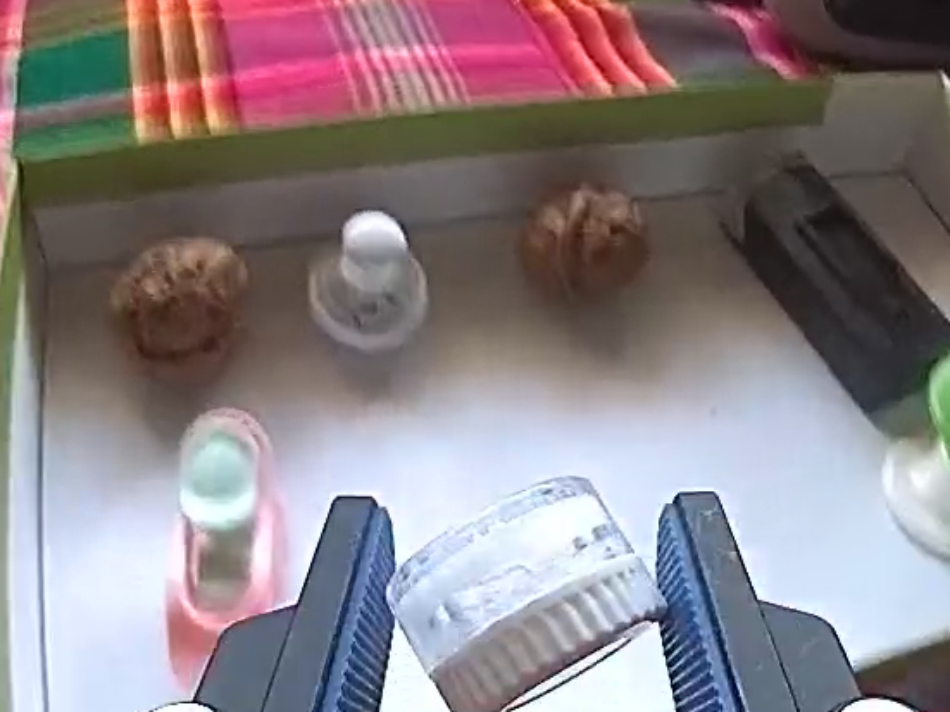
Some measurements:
Measured from the camera, is the black clip closer or farther than the white lid? farther
Horizontal centring check: should the black clip move left or right, with the camera held still? left
With the white knob as the reference, is the white lid to its left or right in the image? right
To be at the white knob, must the white lid go farther from the camera or closer to it? farther
